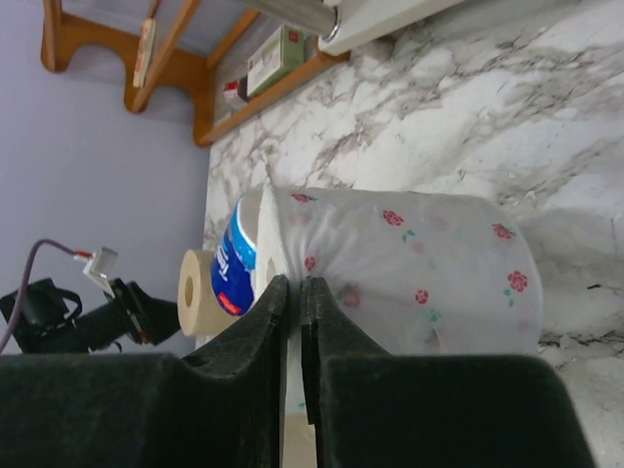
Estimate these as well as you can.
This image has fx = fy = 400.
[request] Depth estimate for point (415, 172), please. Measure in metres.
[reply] 0.335
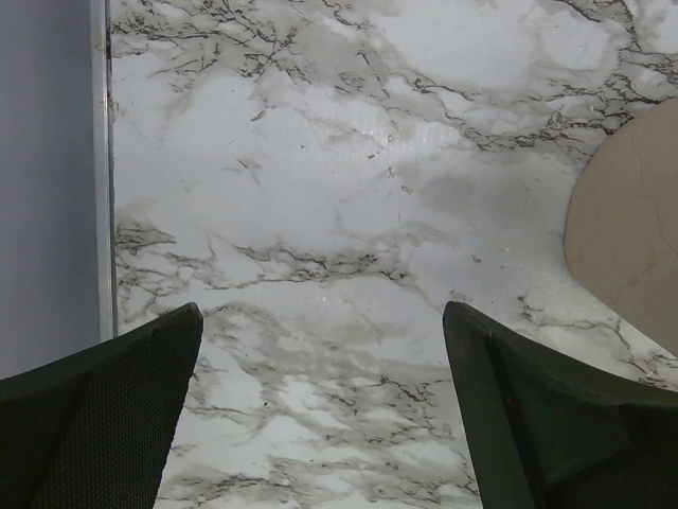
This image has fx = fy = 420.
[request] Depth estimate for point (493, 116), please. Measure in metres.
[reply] 0.211
